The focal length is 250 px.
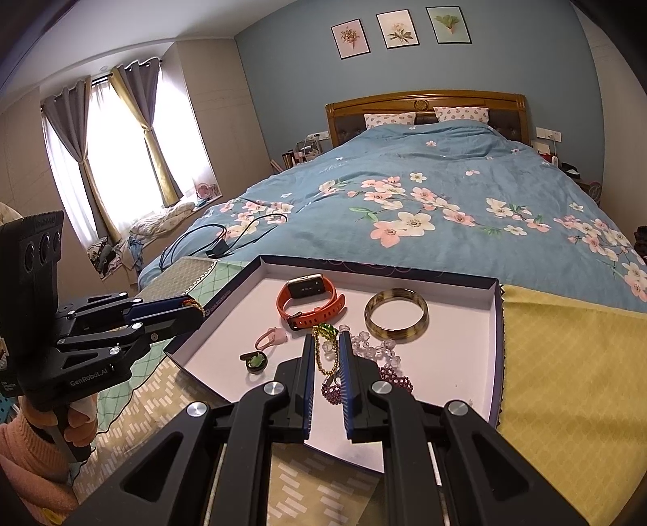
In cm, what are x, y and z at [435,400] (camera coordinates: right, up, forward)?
(8.2, -8.9, 15.7)

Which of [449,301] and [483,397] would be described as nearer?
[483,397]

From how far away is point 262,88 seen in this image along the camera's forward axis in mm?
2110

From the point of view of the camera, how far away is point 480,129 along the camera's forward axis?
1.206 m

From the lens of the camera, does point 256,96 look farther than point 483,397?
Yes

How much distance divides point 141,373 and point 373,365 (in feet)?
0.988

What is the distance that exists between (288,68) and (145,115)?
152.5cm

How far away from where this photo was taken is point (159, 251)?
5.938 ft

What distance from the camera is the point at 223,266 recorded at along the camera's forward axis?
40.0cm

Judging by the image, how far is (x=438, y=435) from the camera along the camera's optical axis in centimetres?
6.2

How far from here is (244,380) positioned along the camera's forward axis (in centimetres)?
21.2

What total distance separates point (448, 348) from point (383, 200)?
483 millimetres

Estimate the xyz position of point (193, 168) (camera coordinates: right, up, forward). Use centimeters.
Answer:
(-142.7, 120.9, 223.1)

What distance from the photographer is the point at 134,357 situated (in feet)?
0.361

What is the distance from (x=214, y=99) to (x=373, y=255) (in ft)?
8.561

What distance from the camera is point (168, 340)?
27.8 centimetres

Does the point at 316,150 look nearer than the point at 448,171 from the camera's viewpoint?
No

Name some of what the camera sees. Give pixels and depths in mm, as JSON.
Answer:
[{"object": "tray", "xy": [364, 270], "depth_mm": 268}, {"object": "pink trinket", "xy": [271, 338], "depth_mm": 240}]
